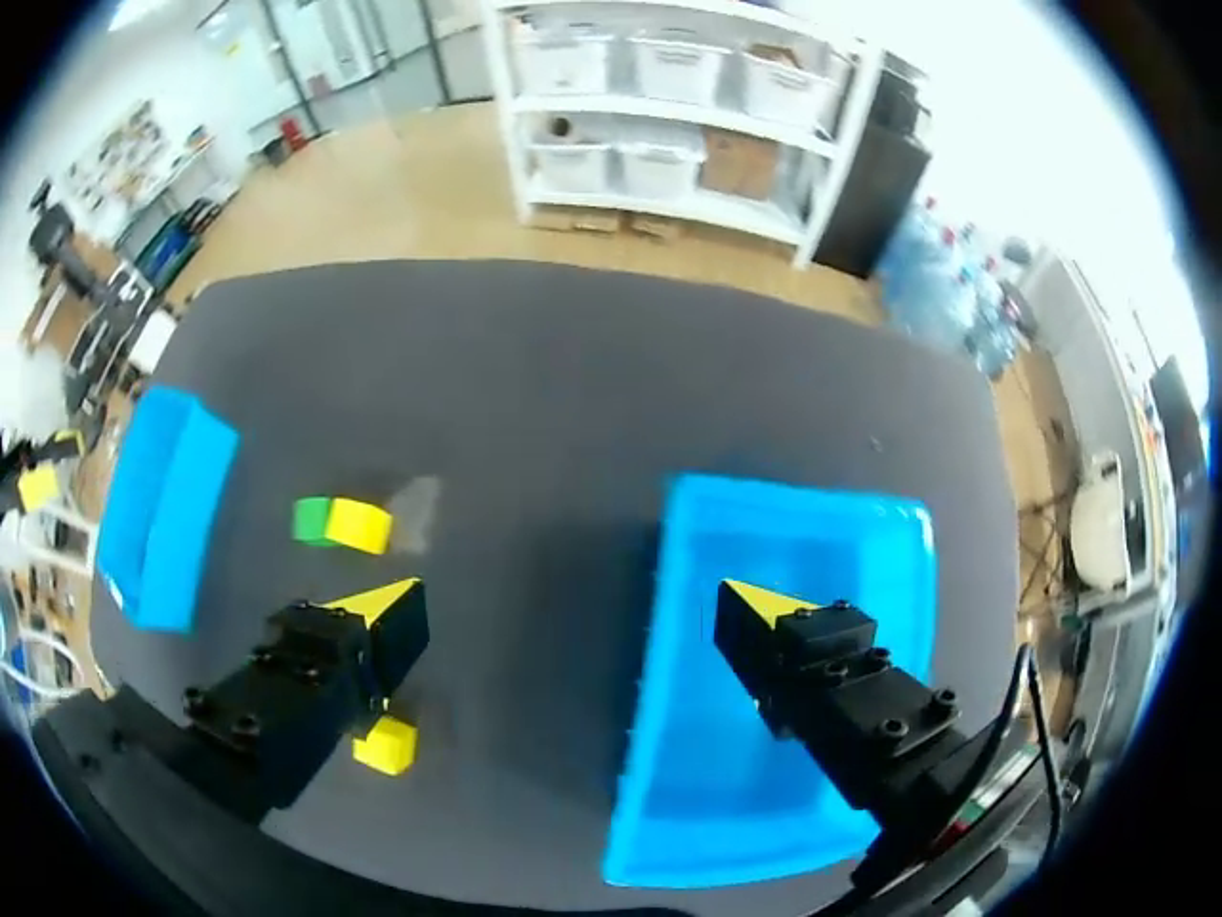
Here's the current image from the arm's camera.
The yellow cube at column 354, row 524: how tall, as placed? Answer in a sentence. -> I'd say 3.1 cm.
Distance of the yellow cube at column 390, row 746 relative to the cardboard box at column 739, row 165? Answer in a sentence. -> The distance is about 164.1 cm.
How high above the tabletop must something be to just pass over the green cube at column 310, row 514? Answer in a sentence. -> Its top is 3.2 cm up.
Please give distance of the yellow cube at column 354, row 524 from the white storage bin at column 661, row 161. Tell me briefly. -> Straight line: 134.4 cm.
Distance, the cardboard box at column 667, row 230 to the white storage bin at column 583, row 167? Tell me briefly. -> ~38.5 cm
